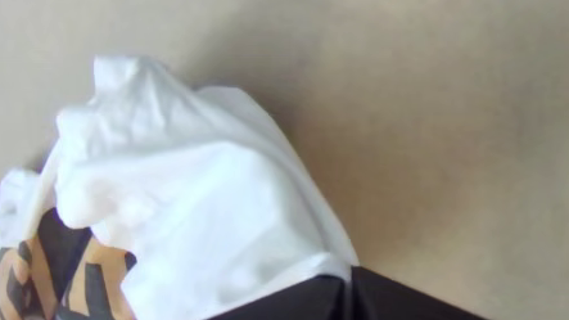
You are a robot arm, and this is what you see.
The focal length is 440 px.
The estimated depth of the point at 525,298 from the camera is 22.3 centimeters.
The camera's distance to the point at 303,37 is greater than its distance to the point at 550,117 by 4.6 centimeters.
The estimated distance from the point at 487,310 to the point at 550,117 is 12.0 centimeters.
